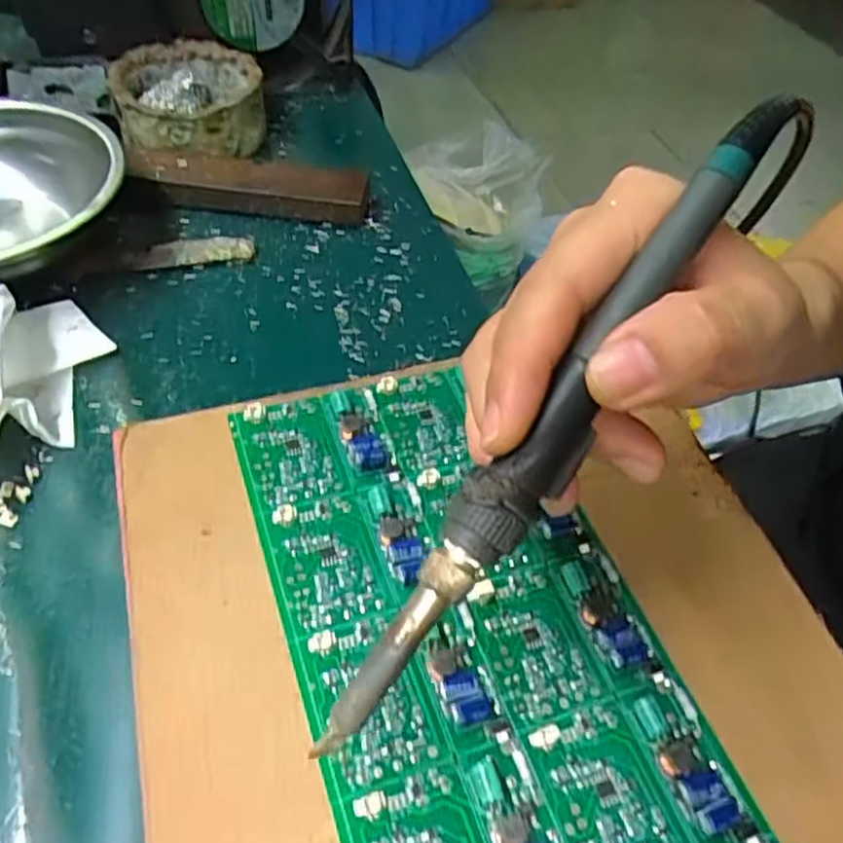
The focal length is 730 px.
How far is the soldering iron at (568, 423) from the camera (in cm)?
17.6
